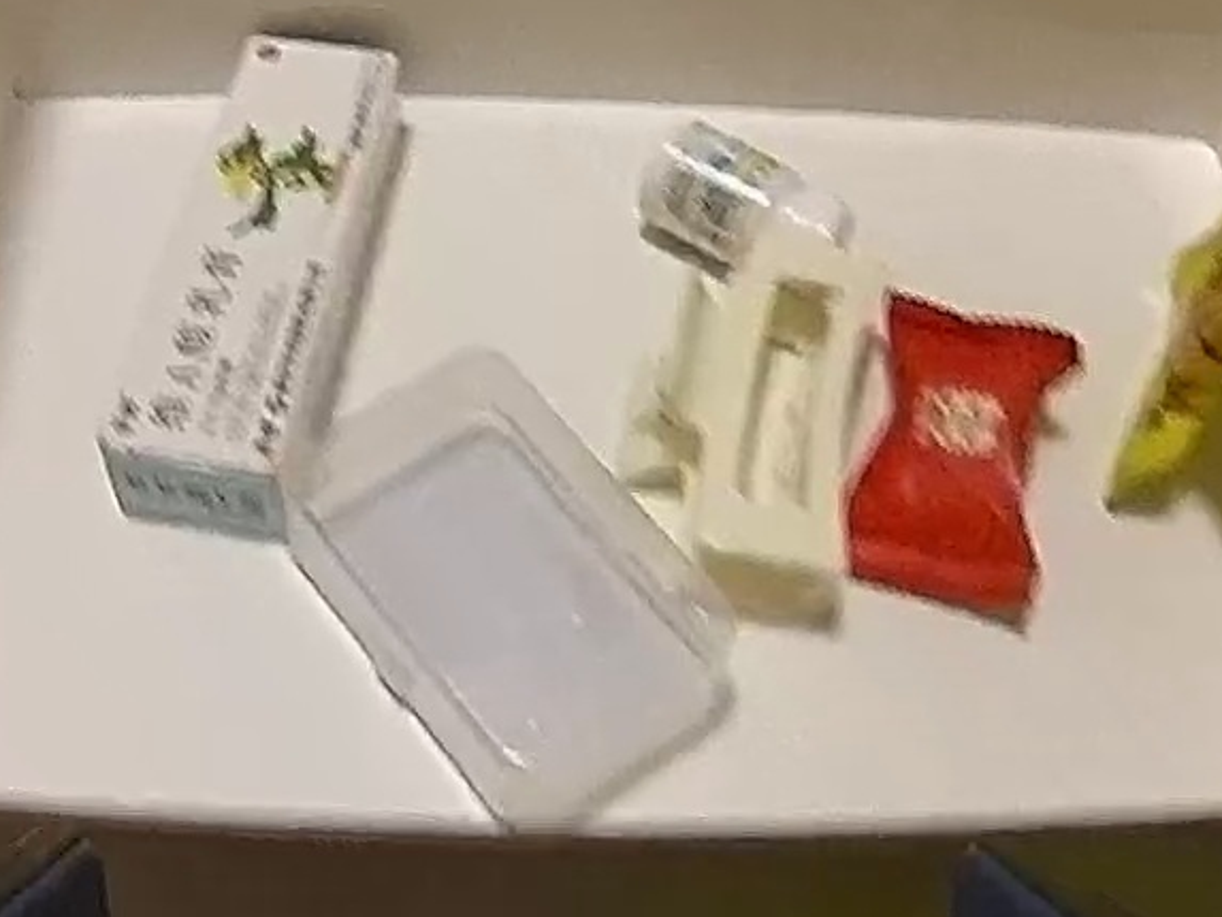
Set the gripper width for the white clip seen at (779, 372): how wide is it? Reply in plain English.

To grasp the white clip seen at (779, 372), the gripper must open about 3.5 cm.

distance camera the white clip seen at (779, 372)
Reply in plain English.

The range from the camera to the white clip seen at (779, 372) is 33.5 cm.

